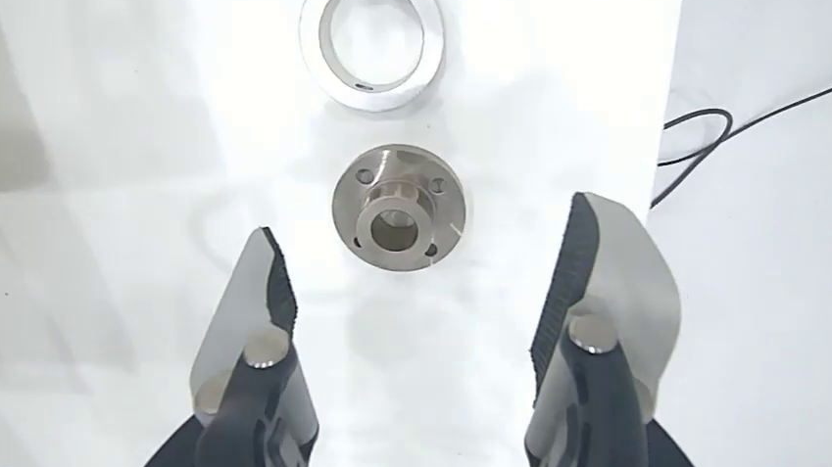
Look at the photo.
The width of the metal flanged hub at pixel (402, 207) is 5.6cm.
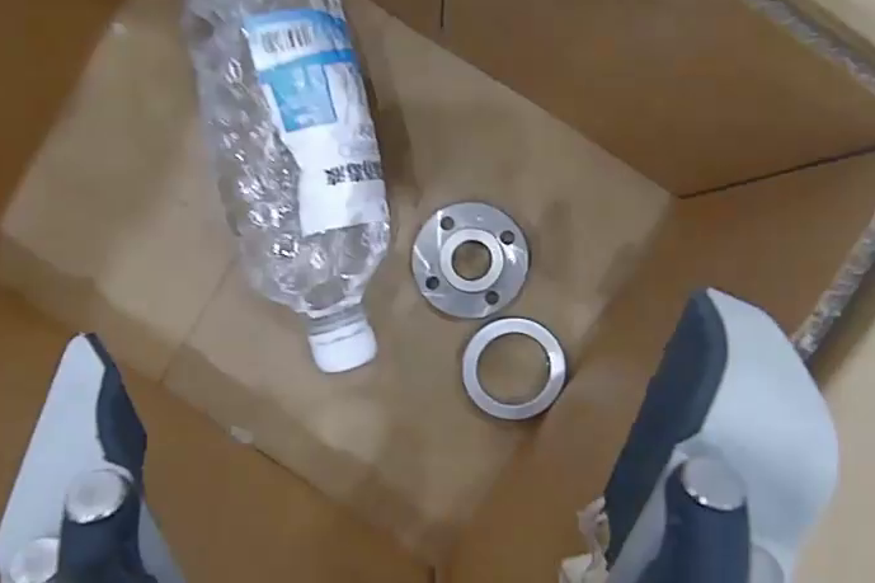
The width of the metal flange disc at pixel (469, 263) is 5.8cm.
